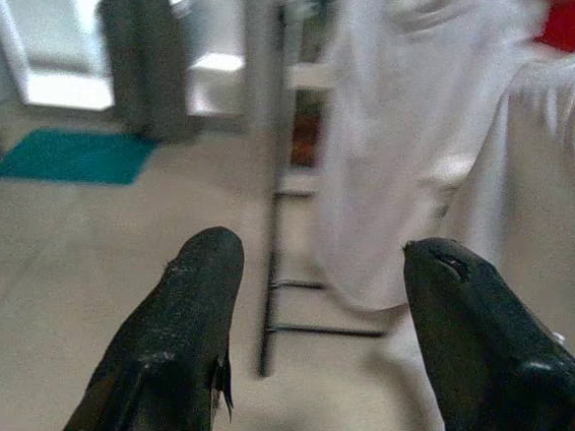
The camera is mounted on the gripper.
The point at (499, 7) and the point at (512, 325): which is further from the camera?
Answer: point at (499, 7)
The point at (426, 100) and the point at (332, 240): which is further from the camera?
Answer: point at (332, 240)
The point at (345, 168) and the point at (491, 9): which is further from the camera?
Answer: point at (345, 168)
